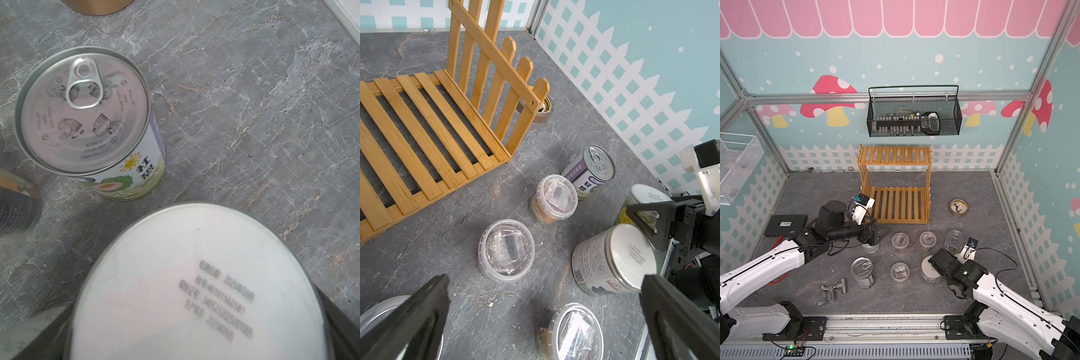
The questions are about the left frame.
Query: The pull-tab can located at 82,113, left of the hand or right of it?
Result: left
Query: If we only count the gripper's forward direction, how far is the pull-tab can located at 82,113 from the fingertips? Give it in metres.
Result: around 0.063 m
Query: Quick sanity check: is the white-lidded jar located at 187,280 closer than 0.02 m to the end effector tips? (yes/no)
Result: no
